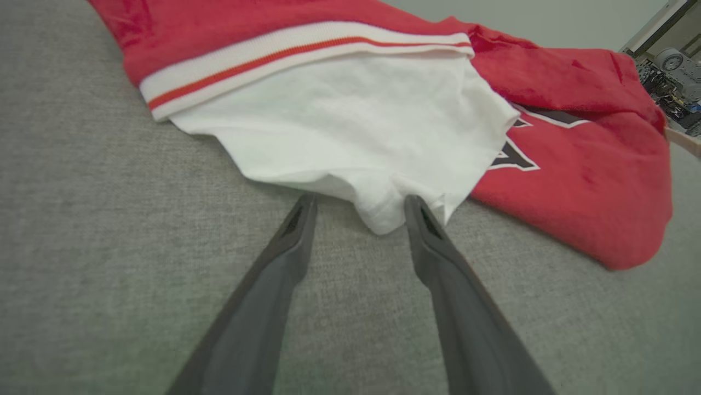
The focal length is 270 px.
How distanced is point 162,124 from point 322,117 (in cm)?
6.5

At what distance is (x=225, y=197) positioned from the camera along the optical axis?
97 millimetres

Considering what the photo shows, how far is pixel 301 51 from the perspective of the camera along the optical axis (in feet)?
0.367

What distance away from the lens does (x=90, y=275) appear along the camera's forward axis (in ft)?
0.240

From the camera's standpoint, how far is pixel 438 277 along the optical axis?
0.074m

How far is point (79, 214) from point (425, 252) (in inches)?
4.28

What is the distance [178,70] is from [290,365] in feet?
0.370

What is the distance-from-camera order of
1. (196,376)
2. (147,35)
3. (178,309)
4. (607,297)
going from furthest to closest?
1. (607,297)
2. (147,35)
3. (178,309)
4. (196,376)

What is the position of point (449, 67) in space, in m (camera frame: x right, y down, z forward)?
(0.052, -0.064, 0.139)

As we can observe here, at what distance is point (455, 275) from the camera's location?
0.232 feet

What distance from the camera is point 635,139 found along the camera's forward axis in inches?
6.08

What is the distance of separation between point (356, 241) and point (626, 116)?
0.195 m

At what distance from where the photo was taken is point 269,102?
113mm

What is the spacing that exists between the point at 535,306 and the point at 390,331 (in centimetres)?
7.0

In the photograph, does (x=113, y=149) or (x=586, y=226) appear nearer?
(x=113, y=149)

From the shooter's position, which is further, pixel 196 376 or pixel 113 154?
pixel 113 154

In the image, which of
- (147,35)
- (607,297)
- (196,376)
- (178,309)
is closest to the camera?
(196,376)

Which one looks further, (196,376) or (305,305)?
(305,305)

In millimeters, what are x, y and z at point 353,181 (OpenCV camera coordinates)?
(1, -2, 94)

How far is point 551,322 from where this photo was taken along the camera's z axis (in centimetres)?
11.0

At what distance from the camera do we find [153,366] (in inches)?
2.65

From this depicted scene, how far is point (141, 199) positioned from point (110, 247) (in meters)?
0.017

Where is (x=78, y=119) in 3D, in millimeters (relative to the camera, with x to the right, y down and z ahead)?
(-104, -26, 97)
